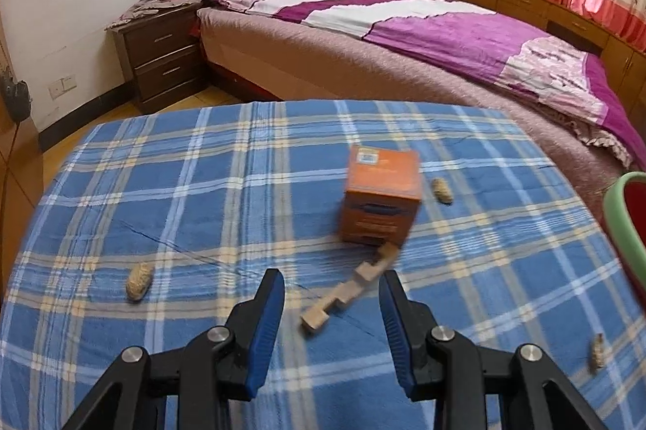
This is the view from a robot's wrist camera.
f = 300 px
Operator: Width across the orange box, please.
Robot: 0.043 m.
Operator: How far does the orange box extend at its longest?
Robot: 0.061 m.
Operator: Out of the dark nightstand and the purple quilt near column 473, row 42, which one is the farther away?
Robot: The dark nightstand.
